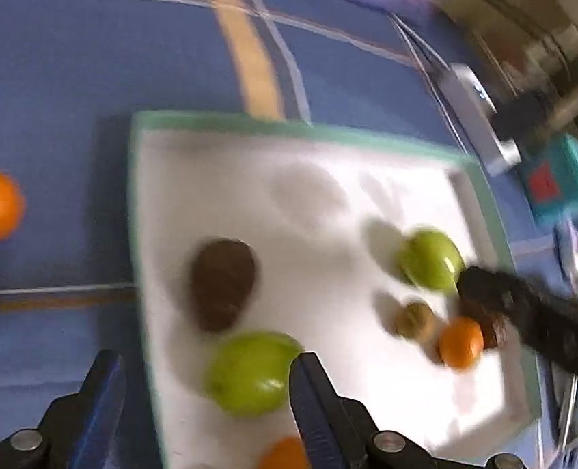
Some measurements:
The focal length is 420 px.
Say which is nearer to the lens: the spot at pixel (193, 147) or the spot at pixel (231, 308).
1: the spot at pixel (193, 147)
2: the spot at pixel (231, 308)
-> 2
Estimate the real-world distance between the spot at pixel (231, 308) and the spot at pixel (391, 69).
1: 56.9 centimetres
2: 31.2 centimetres
3: 189.5 centimetres
4: 103.9 centimetres
-> 2
With the spot at pixel (262, 13) as zero, what's the depth of the spot at pixel (391, 69)?
1: 4.6 centimetres
2: 6.6 centimetres
3: 3.2 centimetres
-> 2
